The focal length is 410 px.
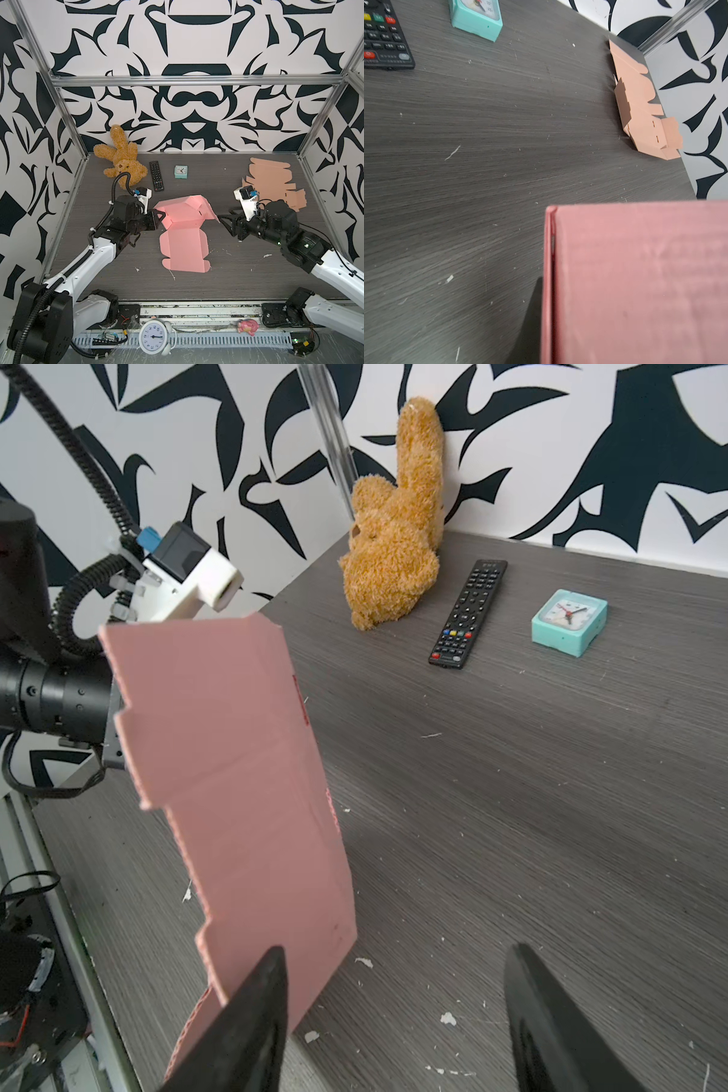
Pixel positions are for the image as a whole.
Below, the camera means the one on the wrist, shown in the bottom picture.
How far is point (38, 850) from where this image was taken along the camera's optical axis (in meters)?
0.549

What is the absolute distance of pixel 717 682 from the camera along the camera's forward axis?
0.355 m

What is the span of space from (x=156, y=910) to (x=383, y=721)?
29.5cm

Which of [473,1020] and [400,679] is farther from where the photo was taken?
[400,679]

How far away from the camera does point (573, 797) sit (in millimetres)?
342

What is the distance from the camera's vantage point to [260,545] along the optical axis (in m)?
0.761

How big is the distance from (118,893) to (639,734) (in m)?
0.551

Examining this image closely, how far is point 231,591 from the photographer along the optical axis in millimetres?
299

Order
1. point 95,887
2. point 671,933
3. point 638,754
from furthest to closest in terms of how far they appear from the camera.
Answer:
point 95,887, point 638,754, point 671,933

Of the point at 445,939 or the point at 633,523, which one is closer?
the point at 445,939

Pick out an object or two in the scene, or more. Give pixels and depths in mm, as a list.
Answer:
- pink panel (232, 768): 98 mm

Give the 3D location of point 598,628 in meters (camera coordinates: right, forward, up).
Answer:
(0.263, 0.433, 0.103)

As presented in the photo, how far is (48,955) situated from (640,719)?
60.9 centimetres

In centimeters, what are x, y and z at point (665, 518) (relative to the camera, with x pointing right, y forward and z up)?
(36.8, 46.6, 23.9)

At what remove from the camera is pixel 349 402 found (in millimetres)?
705

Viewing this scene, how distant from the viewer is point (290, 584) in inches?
29.29

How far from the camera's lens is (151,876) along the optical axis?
18.15 inches

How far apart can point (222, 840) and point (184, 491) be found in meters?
0.714
